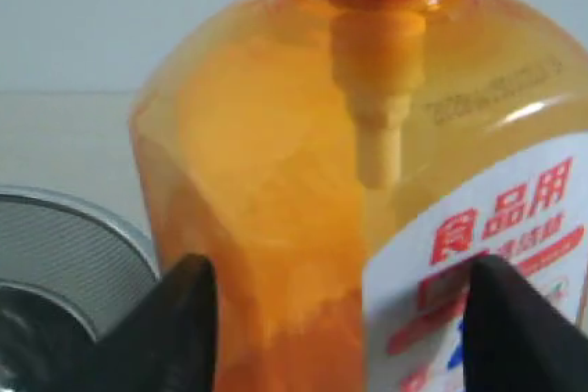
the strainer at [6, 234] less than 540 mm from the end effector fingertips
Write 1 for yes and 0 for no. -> 1
